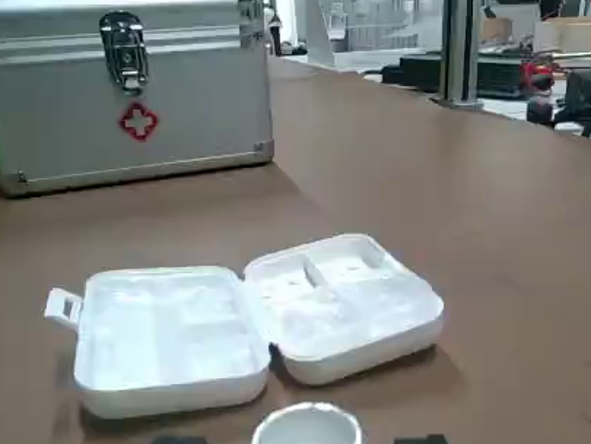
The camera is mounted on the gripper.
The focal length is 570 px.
Prompt: If I'm looking through this camera, how far away is the point at [441, 360]? I need it in centimeters.
Response: Its depth is about 24.3 cm.

Prompt: Is distance camera to the point at [272, 75] smaller than 250 cm?
Response: Yes.

Prompt: Going by depth from the camera, is the white medicine box at [250, 317] the nearer one relative to the point at [356, 117]?
Response: Yes.

Prompt: The point at [178, 51] — depth? I need it in centimeters.
Response: 51.4 cm from the camera.

Prompt: Depth-wise, how much farther is the point at [32, 373] than the point at [288, 421]? I need it in centimeters.
Response: About 12.2 cm.

Prompt: Tell me how far it is between the point at [441, 360] and the white medicine box at [250, 317]. I need it in centimeters.
Response: ~9.0 cm

